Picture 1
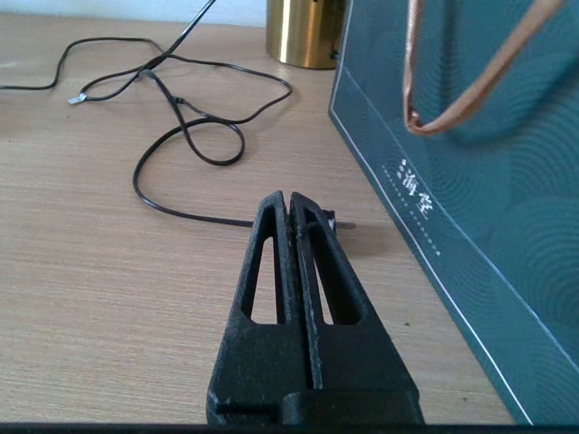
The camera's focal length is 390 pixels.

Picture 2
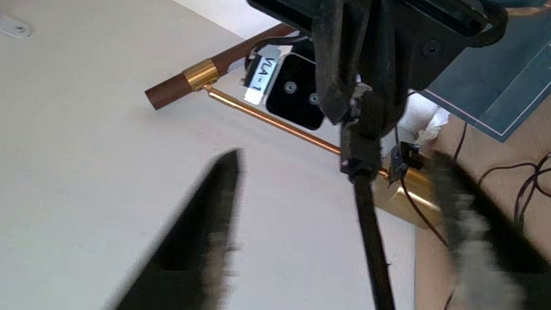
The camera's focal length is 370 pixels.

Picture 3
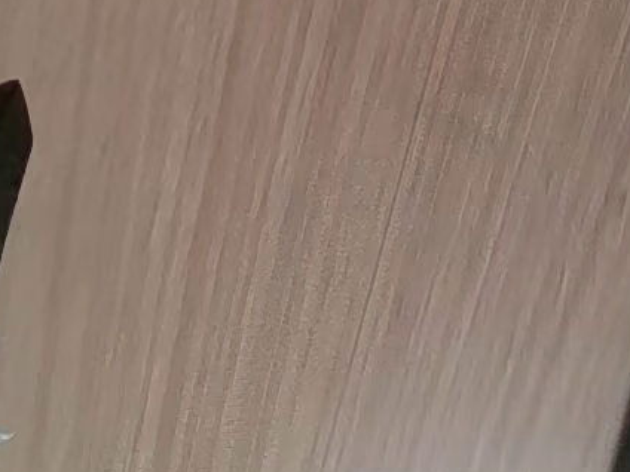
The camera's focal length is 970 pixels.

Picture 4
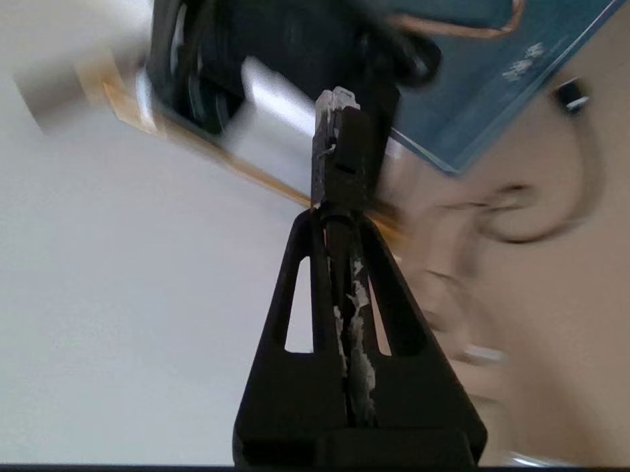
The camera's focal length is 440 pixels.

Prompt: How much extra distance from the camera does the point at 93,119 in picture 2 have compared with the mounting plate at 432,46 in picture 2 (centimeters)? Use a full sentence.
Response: The point at 93,119 in picture 2 is more remote from the camera than the mounting plate at 432,46 in picture 2 by 39.9 cm.

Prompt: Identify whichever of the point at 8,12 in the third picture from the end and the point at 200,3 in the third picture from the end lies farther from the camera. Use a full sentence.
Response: In terms of distance to the camera, between the point at 8,12 in the third picture from the end and the point at 200,3 in the third picture from the end the larger belongs to the point at 200,3 in the third picture from the end.

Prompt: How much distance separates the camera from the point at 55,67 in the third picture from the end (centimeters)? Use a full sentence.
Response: The distance from the camera to the point at 55,67 in the third picture from the end is 61.4 cm.

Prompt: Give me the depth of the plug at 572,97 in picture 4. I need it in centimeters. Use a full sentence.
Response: Along the camera's viewing axis, the plug at 572,97 in picture 4 is 46.1 cm out.

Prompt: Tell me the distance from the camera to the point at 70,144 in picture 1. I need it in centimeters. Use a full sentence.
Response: Relative to the camera, the point at 70,144 in picture 1 sits at a depth of 33.0 cm.

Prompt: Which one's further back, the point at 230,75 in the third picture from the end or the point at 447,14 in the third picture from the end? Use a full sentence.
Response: Of the pair the point at 230,75 in the third picture from the end and the point at 447,14 in the third picture from the end, the one farther out is the point at 230,75 in the third picture from the end.

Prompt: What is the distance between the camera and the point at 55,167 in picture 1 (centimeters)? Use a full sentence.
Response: The range from the camera to the point at 55,167 in picture 1 is 30.9 cm.

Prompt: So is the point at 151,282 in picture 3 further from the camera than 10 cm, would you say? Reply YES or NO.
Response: YES

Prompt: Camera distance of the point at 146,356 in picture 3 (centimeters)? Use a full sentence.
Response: The point at 146,356 in picture 3 appears at a camera distance of 20.3 cm.

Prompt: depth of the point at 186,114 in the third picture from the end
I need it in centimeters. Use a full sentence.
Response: The z-distance from the camera to the point at 186,114 in the third picture from the end is 64.6 cm.

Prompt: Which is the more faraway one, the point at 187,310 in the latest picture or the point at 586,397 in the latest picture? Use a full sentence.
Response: Of the pair the point at 187,310 in the latest picture and the point at 586,397 in the latest picture, the one farther out is the point at 187,310 in the latest picture.

